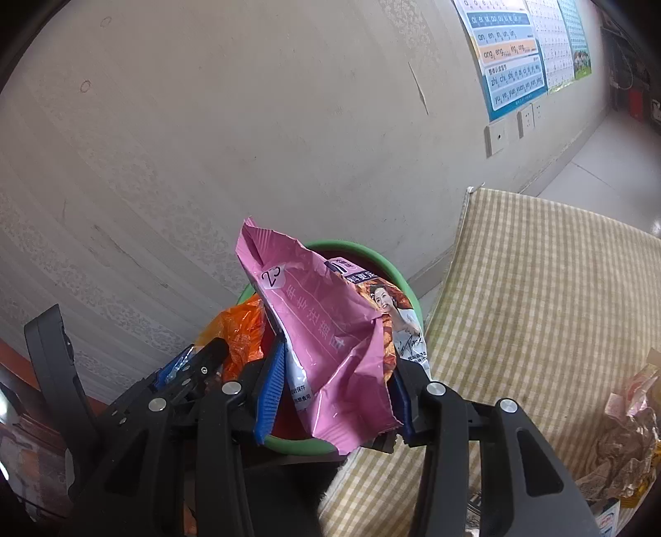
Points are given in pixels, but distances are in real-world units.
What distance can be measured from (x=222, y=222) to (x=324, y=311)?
1.122 ft

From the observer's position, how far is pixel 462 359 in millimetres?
194

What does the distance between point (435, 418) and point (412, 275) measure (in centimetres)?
64.1

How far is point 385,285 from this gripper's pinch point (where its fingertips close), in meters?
0.044

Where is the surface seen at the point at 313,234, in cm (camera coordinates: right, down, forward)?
(-3.2, -8.4, 47.3)

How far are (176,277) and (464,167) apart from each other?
2.189ft

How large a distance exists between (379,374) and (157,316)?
52.2 centimetres

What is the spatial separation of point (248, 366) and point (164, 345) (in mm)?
558

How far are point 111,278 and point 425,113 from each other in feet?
2.201

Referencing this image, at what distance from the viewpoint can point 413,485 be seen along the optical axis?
0.149 metres

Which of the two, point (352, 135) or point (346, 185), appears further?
point (346, 185)

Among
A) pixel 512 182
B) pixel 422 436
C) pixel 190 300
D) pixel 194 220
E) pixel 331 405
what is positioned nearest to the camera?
pixel 422 436

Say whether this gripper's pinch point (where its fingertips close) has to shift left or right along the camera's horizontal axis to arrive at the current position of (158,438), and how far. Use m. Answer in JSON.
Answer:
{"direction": "left", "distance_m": 0.050}

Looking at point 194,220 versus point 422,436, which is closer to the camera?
point 422,436

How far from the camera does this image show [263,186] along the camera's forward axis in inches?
14.84

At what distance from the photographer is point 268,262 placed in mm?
131

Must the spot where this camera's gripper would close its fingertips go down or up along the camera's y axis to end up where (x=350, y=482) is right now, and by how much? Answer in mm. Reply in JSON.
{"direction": "down", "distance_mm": 136}

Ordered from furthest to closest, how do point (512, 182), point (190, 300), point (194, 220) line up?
point (512, 182) → point (190, 300) → point (194, 220)

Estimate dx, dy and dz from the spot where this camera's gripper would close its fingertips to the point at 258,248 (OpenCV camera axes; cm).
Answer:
(-4.1, -5.4, 0.7)

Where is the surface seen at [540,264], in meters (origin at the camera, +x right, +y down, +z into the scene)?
(0.216, -0.015, 0.195)

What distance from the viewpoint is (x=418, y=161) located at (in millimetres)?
450

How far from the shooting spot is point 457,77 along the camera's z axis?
13.57 inches

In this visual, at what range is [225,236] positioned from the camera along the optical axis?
1.329 feet

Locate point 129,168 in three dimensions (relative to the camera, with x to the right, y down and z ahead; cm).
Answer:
(-29.8, -16.4, 26.1)

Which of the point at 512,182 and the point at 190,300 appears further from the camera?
the point at 512,182

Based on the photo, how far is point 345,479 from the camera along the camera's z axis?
165 millimetres

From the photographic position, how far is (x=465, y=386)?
18.0 centimetres
